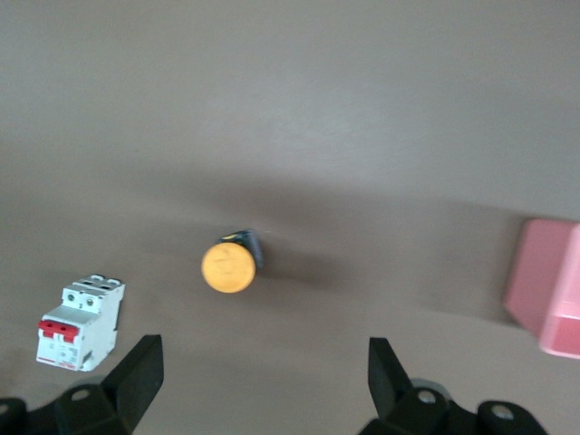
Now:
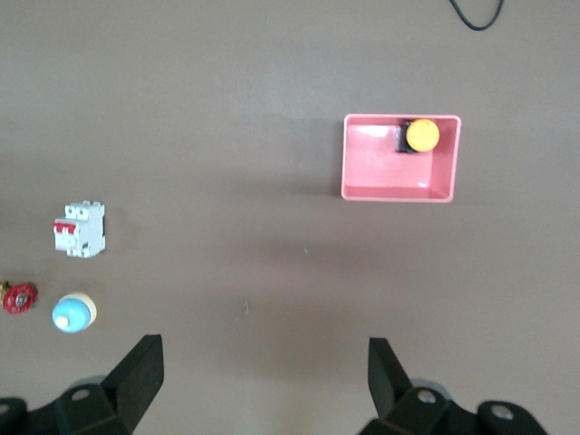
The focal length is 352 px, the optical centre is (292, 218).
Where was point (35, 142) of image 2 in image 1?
[30, 171]
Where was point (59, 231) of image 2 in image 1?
[47, 335]
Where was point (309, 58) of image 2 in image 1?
[492, 113]
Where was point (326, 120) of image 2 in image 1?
[499, 208]
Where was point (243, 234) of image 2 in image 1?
[338, 356]
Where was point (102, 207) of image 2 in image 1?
[122, 287]
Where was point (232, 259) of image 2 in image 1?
[313, 391]
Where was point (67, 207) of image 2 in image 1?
[67, 291]
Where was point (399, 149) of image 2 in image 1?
out of view
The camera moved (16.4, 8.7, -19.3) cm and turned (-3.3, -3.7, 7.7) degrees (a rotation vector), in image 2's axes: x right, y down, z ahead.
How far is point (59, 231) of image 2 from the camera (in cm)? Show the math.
Match in image 1: (47, 335)
Lens distortion: small
Without the rotation = (47, 335) rotated by (3.3, 3.7, -7.7) degrees = (99, 337)
Parallax in y = 337 - 231 = 106 px
Pixels from centre = 337 - 218 = 119 px
Depth = (focal length × move down - pixels from centre × move ahead) / parallax = (352 × 8.7 - 119 × (-19.3)) / 106 = (3062.4 - (-2296.7)) / 106 = 5359.1 / 106 = 50.6 cm
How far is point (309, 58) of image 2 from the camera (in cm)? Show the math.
Match in image 1: (492, 113)
Lens distortion: small
Without the rotation = (492, 113) rotated by (3.3, 3.7, -7.7) degrees = (509, 57)
Parallax in x = 509 - 309 = 200 px
Pixels from centre = 509 - 292 = 217 px
Depth = (focal length × move right - pixels from centre × move ahead) / parallax = (352 × 16.4 - 217 × (-19.3)) / 200 = (5772.8 - (-4188.1)) / 200 = 9960.9 / 200 = 49.8 cm
